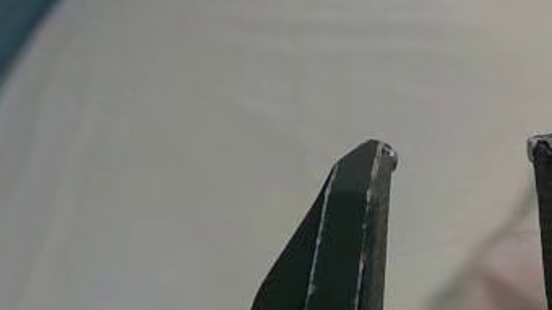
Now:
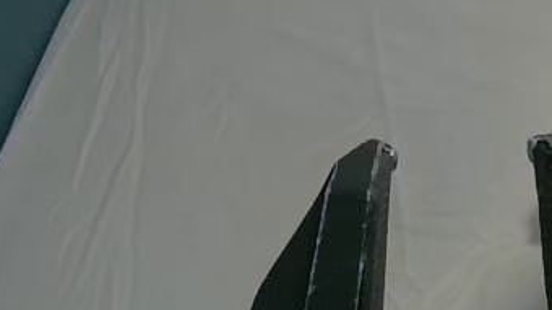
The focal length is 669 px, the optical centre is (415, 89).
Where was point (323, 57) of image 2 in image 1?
[251, 124]
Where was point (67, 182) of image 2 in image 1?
out of view
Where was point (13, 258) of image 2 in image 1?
out of view
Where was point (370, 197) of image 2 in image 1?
on the gripper
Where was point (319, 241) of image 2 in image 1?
on the gripper
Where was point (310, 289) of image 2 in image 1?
on the gripper
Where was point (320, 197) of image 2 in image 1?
on the gripper
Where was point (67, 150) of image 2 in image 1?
out of view
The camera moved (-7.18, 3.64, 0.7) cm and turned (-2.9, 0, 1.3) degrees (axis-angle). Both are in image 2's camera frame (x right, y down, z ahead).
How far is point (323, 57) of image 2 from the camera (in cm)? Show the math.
Same point in image 1: (251, 124)
Lens distortion: small
Corrected for the turn = (251, 124) rotated by (2.9, 0, -1.3) degrees = (252, 94)
Disparity in x = 252 - 323 = -71 px
Pixels from centre = 252 - 415 = -163 px
Depth = (focal length * move right - pixels from centre * move ahead) / disparity = (669 * (-7.18) - (-163) * 0.7) / (-71) = (-4803.42 - (-114.1)) / (-71) = -4689.32 / (-71) = 66.0 cm
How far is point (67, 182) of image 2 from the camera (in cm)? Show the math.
Same point in image 1: out of view, so can't triangulate
Depth: about 59.4 cm
